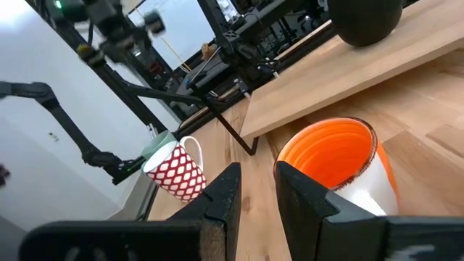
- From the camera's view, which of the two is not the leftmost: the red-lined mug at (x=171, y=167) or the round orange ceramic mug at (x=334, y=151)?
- The round orange ceramic mug.
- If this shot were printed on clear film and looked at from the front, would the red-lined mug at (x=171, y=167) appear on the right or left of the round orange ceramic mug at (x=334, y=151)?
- Left.
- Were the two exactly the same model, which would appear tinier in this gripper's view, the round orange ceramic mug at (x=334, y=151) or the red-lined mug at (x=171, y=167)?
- The red-lined mug.
